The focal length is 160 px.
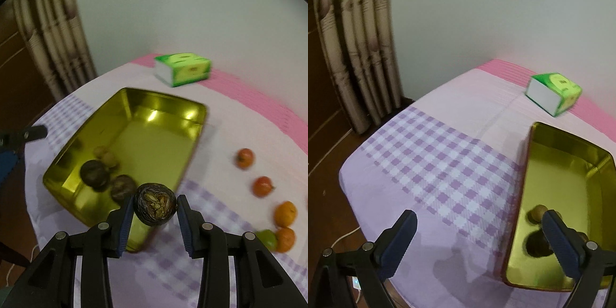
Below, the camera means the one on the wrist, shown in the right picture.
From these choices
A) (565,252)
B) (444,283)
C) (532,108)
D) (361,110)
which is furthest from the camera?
(361,110)

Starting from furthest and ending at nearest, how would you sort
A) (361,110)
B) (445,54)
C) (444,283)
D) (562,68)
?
(361,110), (445,54), (562,68), (444,283)

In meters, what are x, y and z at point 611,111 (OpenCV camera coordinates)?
(0.483, -0.156, 0.360)

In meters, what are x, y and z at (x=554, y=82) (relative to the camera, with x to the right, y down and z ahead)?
(0.206, -0.170, 0.310)

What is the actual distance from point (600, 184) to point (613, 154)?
0.132m

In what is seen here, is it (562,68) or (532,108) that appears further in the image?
(562,68)

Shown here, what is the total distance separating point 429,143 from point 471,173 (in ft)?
0.291

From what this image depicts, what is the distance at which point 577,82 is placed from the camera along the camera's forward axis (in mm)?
398

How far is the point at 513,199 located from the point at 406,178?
155 millimetres

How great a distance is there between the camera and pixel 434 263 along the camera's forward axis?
0.162m

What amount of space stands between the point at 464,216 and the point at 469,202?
0.020 metres

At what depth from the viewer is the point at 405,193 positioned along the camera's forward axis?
0.217 m

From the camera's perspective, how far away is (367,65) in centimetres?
71.8

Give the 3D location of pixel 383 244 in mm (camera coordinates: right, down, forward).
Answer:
(-42, 45, 69)

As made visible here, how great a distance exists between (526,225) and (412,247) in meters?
0.150

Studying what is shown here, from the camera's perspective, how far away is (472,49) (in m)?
0.559

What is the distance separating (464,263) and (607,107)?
23.21 inches

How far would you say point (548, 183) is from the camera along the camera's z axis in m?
0.226

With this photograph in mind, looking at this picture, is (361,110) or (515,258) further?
(361,110)

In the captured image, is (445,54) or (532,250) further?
(445,54)

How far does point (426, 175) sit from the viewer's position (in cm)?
23.5

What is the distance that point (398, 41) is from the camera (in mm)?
735

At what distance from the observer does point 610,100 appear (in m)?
0.344
